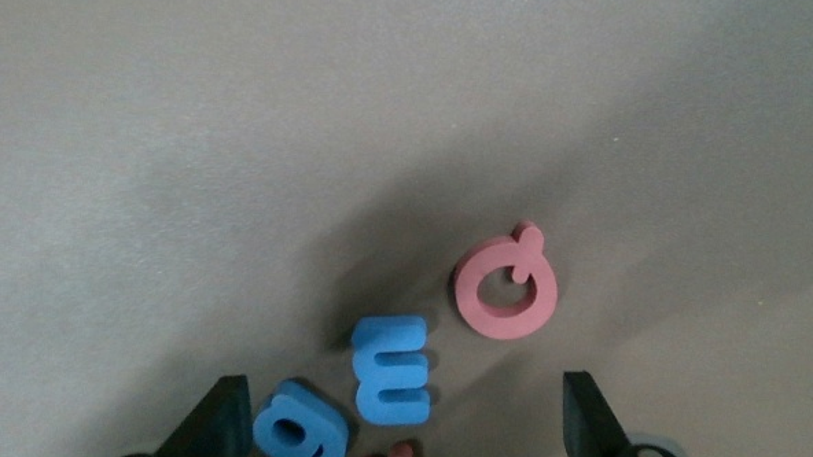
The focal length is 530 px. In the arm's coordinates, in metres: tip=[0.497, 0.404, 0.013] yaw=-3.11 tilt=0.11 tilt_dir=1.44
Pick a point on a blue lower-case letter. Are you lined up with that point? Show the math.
Blue lower-case letter: at (301, 426)
Spot straight below the gripper: (409, 368)
Gap right in the picture ≈ -0.039 m
Gap up in the picture ≈ -0.027 m
Picture right, in the arm's axes = (cos(yaw), sin(yaw)) = (cos(-3.11), sin(-3.11)) = (-1.000, -0.032)
Picture up, in the arm's axes = (-sin(yaw), cos(yaw)) = (0.032, -1.000)
Move = gap right × picture right + gap up × picture up = -0.039 × (-1.000, -0.032) + (-0.027) × (0.032, -1.000) = (0.038, 0.028) m
Goal = tip + move = (0.497, 0.404) + (0.038, 0.028) = (0.535, 0.432) m
Length of the move = √(0.038² + 0.028²) = 0.047 m
Lined up (within 0.02 m)? 0.047 ≥ 0.02, so no
